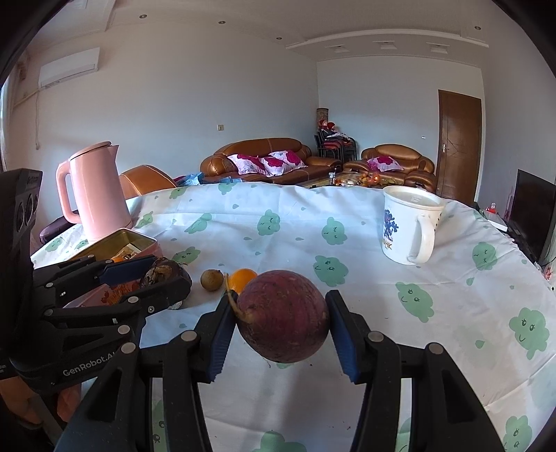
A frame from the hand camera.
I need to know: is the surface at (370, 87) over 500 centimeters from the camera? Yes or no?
no
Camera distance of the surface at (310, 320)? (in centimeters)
I'd say 9.0 centimeters.
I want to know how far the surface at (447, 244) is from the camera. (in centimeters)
I'd estimate 27.1 centimeters.
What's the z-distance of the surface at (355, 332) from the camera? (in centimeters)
I'd say 7.5 centimeters.
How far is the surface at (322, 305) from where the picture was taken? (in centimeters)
Estimated at 9.8 centimeters.
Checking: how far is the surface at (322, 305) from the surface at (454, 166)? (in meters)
My estimate is 4.300 meters.
